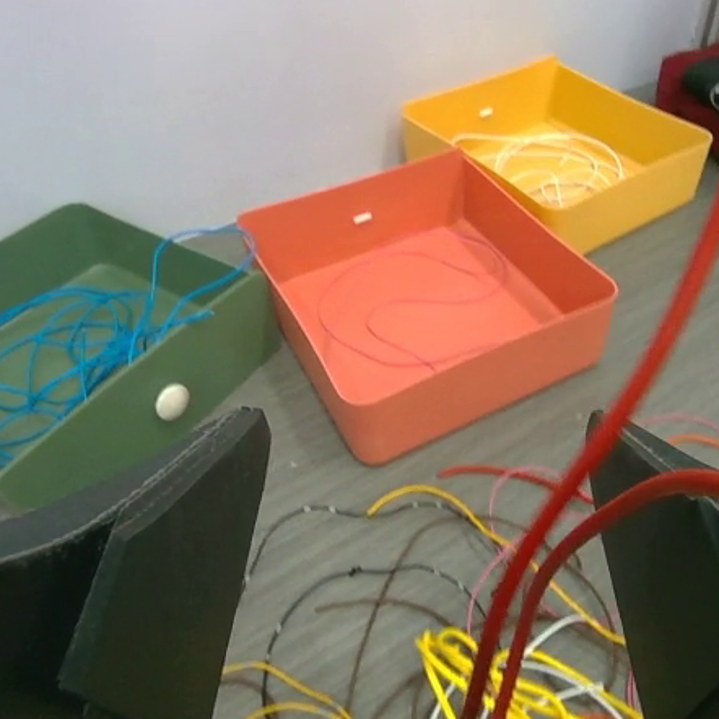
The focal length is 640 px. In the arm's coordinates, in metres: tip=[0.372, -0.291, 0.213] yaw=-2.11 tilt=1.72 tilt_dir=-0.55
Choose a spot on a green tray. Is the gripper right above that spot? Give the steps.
Green tray: at (77, 246)
Going straight down, the gripper lands at: (448, 692)
Gap right in the image ≈ -0.278 m
Gap up in the image ≈ 0.321 m
Image right, in the arm's axes = (cos(yaw), sin(yaw)) = (cos(-2.11), sin(-2.11)) = (-0.513, -0.858)
Image up, in the arm's axes = (-sin(yaw), cos(yaw)) = (0.858, -0.513)
Move = gap right × image right + gap up × image up = -0.278 × (-0.513, -0.858) + 0.321 × (0.858, -0.513) = (0.418, 0.074) m
New position = tip + move = (0.372, -0.291) + (0.418, 0.074) = (0.790, -0.217) m
Length of the move = √(0.418² + 0.074²) = 0.424 m
Lined up (within 0.02 m)? 0.424 ≥ 0.02, so no
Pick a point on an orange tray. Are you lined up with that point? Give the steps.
Orange tray: at (431, 303)
Going straight down, the gripper lands at: (448, 692)
Gap right in the image ≈ -0.007 m
Gap up in the image ≈ 0.275 m
Image right, in the arm's axes = (cos(yaw), sin(yaw)) = (cos(-2.11), sin(-2.11)) = (-0.513, -0.858)
Image up, in the arm's axes = (-sin(yaw), cos(yaw)) = (0.858, -0.513)
Move = gap right × image right + gap up × image up = -0.007 × (-0.513, -0.858) + 0.275 × (0.858, -0.513) = (0.240, -0.135) m
New position = tip + move = (0.372, -0.291) + (0.240, -0.135) = (0.612, -0.426) m
Length of the move = √(0.240² + (-0.135)²) = 0.275 m
Lined up (within 0.02 m)? 0.275 ≥ 0.02, so no
